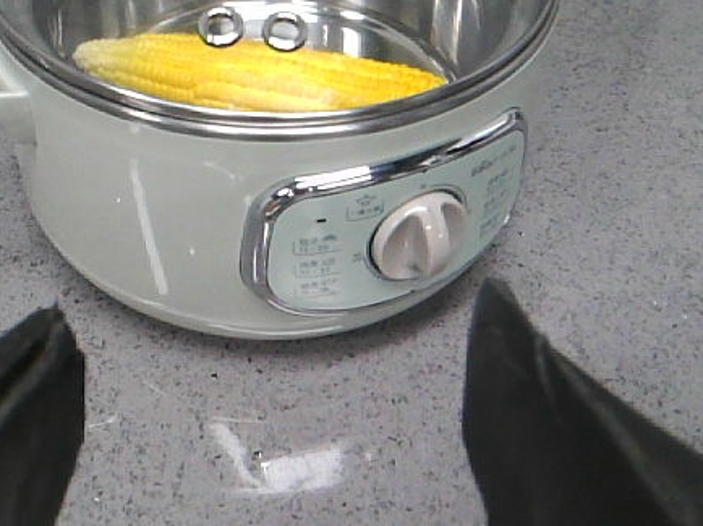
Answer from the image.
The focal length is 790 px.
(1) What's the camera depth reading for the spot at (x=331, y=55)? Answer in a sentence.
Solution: Measured from the camera, the spot at (x=331, y=55) is 0.348 m away.
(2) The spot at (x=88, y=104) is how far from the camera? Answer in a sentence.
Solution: The spot at (x=88, y=104) lies at roughly 0.257 m from the camera.
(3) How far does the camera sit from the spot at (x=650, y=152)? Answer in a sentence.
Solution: Judging by eye, the spot at (x=650, y=152) is 0.459 m from the camera.
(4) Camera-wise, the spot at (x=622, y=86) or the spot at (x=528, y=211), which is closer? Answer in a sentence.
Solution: In the comparison between the spot at (x=622, y=86) and the spot at (x=528, y=211), the closer to the camera is the spot at (x=528, y=211).
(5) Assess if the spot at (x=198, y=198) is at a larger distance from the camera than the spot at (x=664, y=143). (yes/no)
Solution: no
